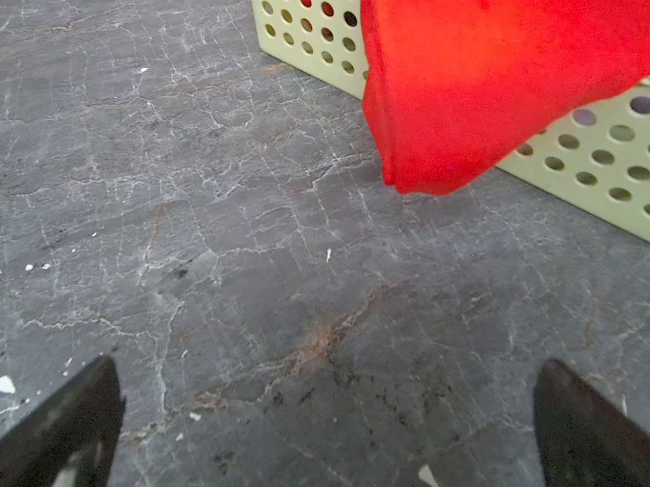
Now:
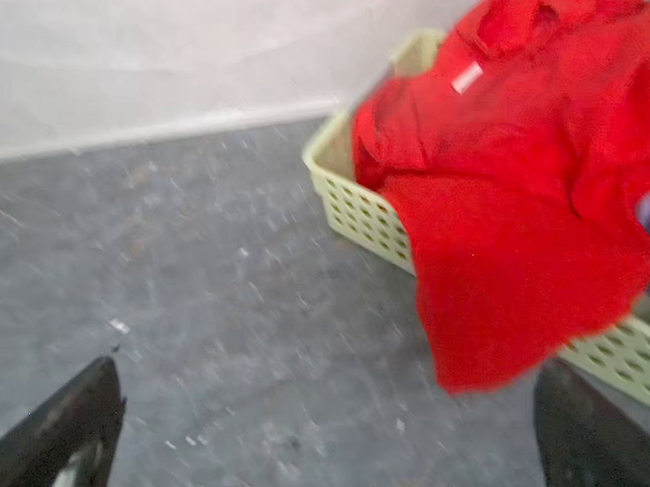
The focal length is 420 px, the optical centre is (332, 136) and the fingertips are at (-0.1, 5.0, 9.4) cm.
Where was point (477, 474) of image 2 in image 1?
[425, 308]
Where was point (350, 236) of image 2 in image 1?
[284, 56]
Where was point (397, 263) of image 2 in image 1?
[341, 83]
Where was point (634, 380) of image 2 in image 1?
[631, 198]
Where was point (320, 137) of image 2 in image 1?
out of view
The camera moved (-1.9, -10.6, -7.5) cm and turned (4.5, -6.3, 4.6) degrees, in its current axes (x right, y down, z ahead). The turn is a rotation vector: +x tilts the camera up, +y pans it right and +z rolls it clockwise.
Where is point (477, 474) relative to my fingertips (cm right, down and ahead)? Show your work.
Match in image 1: (425, 308)
Lens distortion: small, but non-square pixels can throw off triangulation
Depth by eye ≈ 24.6 cm
Right of the camera ≈ 8.6 cm
Down from the camera ≈ 18.6 cm
From the fingertips = (right, down, depth) - fingertips = (8.6, 18.6, 24.6) - (-0.1, 5.0, 9.4) = (8.7, 13.6, 15.2) cm
Between the fingers? no
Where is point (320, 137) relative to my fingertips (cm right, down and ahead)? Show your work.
Match in image 1: out of view, so can't triangulate
Depth by eye ≈ 33.3 cm
Right of the camera = (x - centre x) · depth / focal length = (320 - 332) · 33.3 / 420 = -1.0 cm
Down from the camera = (y - centre y) · depth / focal length = (137 - 136) · 33.3 / 420 = 0.1 cm
From the fingertips = (right, down, depth) - fingertips = (-1.0, 0.1, 33.3) - (-0.1, 5.0, 9.4) = (-0.9, -4.9, 23.9) cm
Between the fingers? no
